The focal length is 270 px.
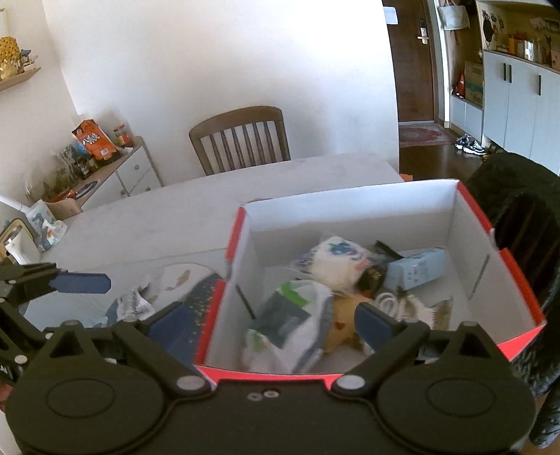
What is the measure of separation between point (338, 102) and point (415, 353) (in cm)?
127.2

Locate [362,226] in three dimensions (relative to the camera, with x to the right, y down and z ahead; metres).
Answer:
(0.105, -0.002, 0.337)

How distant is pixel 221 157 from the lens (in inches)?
51.98

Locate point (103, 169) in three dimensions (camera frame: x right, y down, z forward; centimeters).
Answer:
(-82.9, -28.7, 106.7)

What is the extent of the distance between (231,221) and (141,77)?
1071 millimetres

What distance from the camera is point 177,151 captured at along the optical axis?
1312 mm

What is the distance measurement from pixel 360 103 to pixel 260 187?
2.828 feet

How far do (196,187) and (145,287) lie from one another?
0.323 m

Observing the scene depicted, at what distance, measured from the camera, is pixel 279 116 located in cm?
112.6

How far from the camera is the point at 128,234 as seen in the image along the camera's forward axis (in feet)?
1.866

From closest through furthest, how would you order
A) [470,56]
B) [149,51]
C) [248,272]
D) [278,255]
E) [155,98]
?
[248,272], [278,255], [149,51], [155,98], [470,56]

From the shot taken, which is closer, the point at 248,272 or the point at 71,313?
the point at 248,272

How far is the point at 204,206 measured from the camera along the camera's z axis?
1.893ft

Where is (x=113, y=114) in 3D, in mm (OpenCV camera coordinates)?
(-875, -614, 1152)

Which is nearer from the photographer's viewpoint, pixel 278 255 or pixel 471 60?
pixel 278 255

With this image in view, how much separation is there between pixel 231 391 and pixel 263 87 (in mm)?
1268

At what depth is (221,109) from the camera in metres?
1.183

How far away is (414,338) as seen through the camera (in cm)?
7.1

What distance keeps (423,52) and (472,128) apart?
0.961 meters

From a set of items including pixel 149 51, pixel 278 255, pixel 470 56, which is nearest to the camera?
pixel 278 255

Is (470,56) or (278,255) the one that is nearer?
(278,255)

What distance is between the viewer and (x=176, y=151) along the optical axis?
4.303ft

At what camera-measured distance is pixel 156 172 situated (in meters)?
1.380
